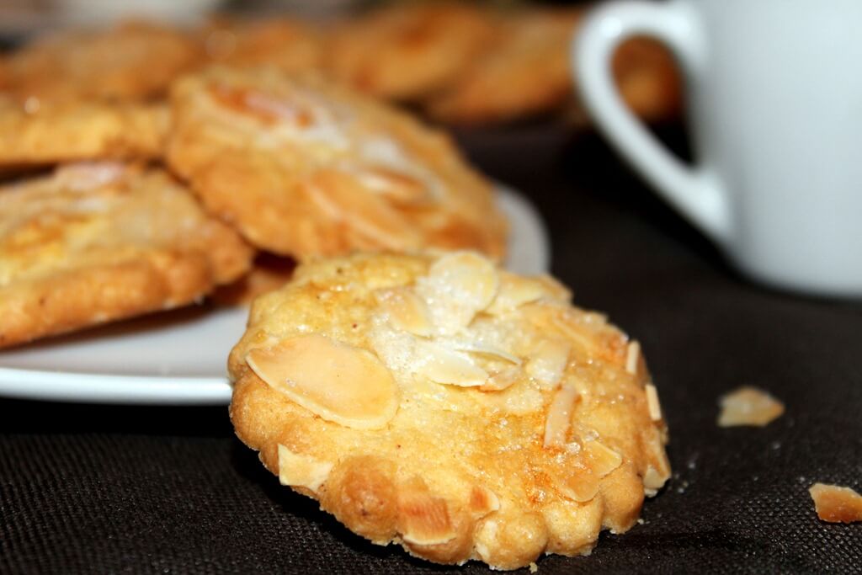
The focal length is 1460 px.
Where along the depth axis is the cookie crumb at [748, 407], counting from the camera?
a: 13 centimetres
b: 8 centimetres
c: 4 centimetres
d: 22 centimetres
d
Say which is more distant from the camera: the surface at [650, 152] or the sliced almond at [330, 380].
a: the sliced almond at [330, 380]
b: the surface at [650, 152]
b
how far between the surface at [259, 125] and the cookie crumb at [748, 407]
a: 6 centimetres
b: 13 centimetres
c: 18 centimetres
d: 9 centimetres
d
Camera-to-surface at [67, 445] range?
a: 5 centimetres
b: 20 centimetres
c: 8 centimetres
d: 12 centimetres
b
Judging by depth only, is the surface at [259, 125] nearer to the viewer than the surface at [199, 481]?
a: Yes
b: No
b
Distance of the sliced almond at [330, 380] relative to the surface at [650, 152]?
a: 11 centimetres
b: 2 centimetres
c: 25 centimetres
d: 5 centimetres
a
